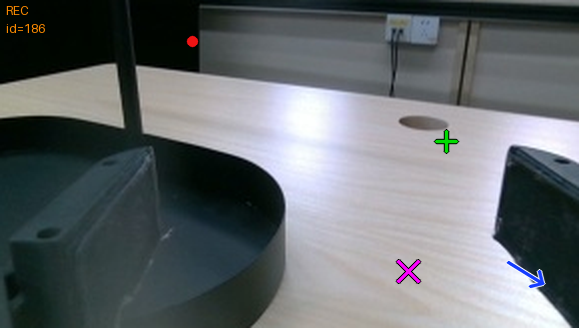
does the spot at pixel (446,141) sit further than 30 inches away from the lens No.
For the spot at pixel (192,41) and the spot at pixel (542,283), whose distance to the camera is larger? The spot at pixel (192,41).
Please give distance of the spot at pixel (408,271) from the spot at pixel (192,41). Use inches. Roughly 65 inches.
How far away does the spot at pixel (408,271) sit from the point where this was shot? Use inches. Roughly 9 inches.
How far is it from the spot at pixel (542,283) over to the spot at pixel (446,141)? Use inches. Roughly 13 inches.
